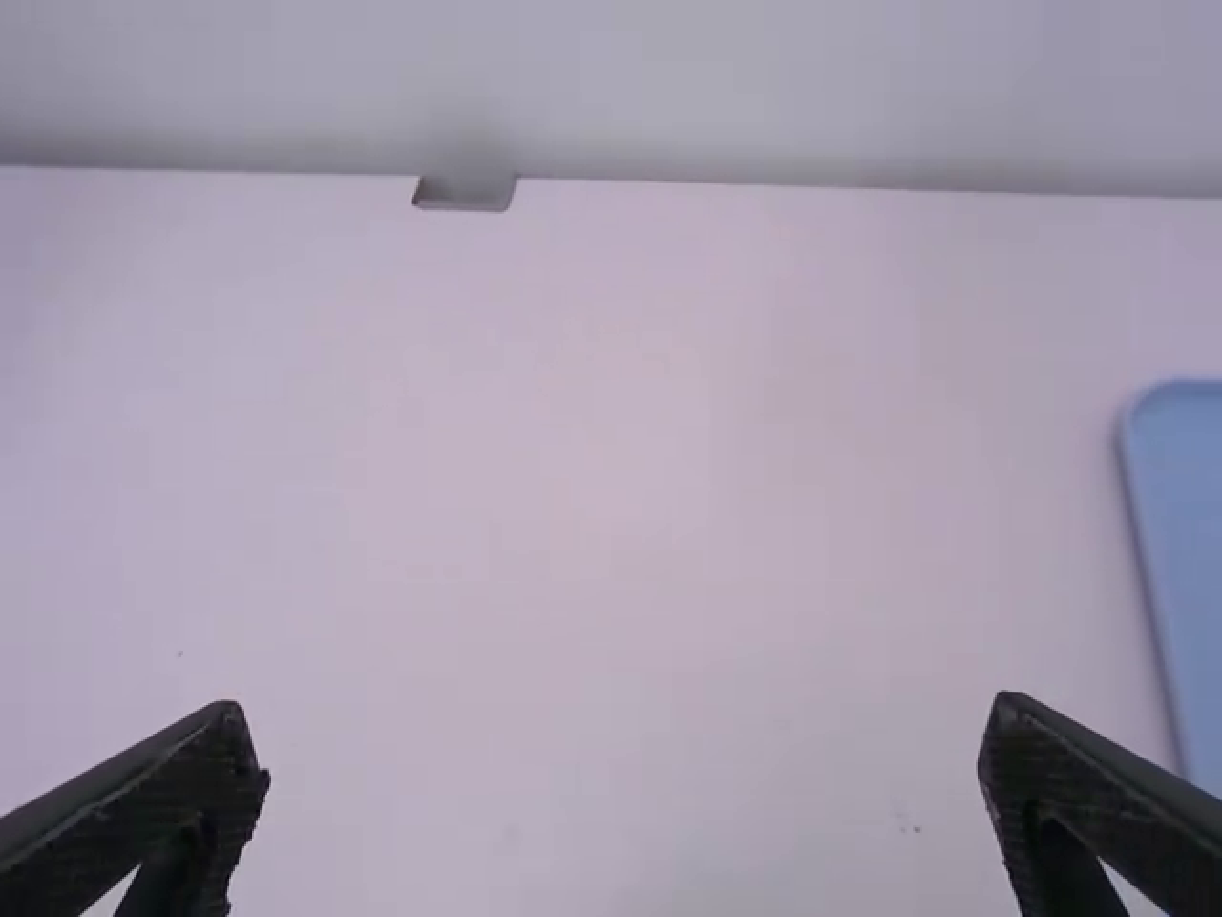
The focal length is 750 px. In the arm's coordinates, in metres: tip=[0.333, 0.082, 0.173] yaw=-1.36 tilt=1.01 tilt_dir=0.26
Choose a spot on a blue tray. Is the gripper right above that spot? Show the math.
Blue tray: at (1196, 575)
Where the gripper would land: (673, 867)
Offset right in the picture: about 0.221 m
Offset up in the picture: about 0.102 m
Picture right, in the arm's axes = (cos(yaw), sin(yaw)) = (cos(-1.36), sin(-1.36)) = (0.209, -0.978)
Picture up, in the arm's axes = (-sin(yaw), cos(yaw)) = (0.978, 0.209)
Move = offset right * picture right + offset up * picture up = 0.221 * (0.209, -0.978) + 0.102 * (0.978, 0.209) = (0.146, -0.195) m
Target = tip + move = (0.333, 0.082) + (0.146, -0.195) = (0.479, -0.113) m
Distance to move = sqrt(0.146^2 + (-0.195)^2) = 0.244 m
Lined up (within 0.02 m)? 0.244 >= 0.02, so no
